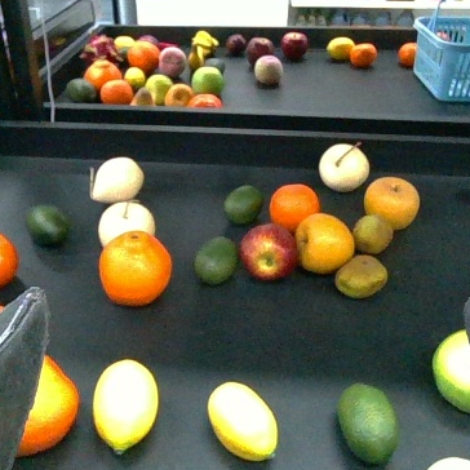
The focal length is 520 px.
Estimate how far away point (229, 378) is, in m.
0.60
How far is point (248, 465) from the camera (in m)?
0.51
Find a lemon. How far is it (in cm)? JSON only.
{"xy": [125, 403], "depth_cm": 51.2}
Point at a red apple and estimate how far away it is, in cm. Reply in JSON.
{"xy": [269, 252], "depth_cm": 72.7}
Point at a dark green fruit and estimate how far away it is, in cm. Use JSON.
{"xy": [366, 421], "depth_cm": 50.2}
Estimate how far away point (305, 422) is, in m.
0.55
